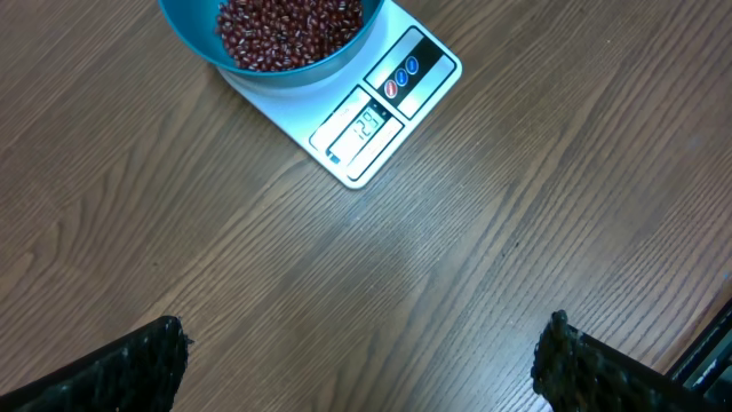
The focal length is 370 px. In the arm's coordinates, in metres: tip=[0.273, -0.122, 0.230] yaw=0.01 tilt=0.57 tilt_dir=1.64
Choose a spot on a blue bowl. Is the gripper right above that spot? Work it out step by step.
Blue bowl: pixel (191, 24)
Going straight down, the gripper lands at: (376, 276)
Gap right in the image ~ -0.137 m
Gap up in the image ~ 0.186 m
Image right, in the arm's axes = (cos(yaw), sin(yaw)) = (cos(0.01), sin(0.01)) = (1.000, 0.010)
Image up, in the arm's axes = (-sin(yaw), cos(yaw)) = (-0.010, 1.000)
Move = gap right * image right + gap up * image up = -0.137 * (1.000, 0.010) + 0.186 * (-0.010, 1.000) = (-0.139, 0.185) m
New position = tip + move = (0.273, -0.122) + (-0.139, 0.185) = (0.134, 0.063) m
Length of the move = sqrt((-0.139)**2 + 0.185**2) = 0.231 m
Lined up (within 0.02 m)? 0.231 >= 0.02, so no
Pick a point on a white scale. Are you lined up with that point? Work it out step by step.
White scale: pixel (349, 116)
Going straight down, the gripper lands at: (376, 276)
Gap right in the image ~ -0.025 m
Gap up in the image ~ 0.138 m
Image right, in the arm's axes = (cos(yaw), sin(yaw)) = (cos(0.01), sin(0.01)) = (1.000, 0.010)
Image up, in the arm's axes = (-sin(yaw), cos(yaw)) = (-0.010, 1.000)
Move = gap right * image right + gap up * image up = -0.025 * (1.000, 0.010) + 0.138 * (-0.010, 1.000) = (-0.026, 0.138) m
New position = tip + move = (0.273, -0.122) + (-0.026, 0.138) = (0.247, 0.016) m
Length of the move = sqrt((-0.026)**2 + 0.138**2) = 0.140 m
Lined up (within 0.02 m)? 0.140 >= 0.02, so no
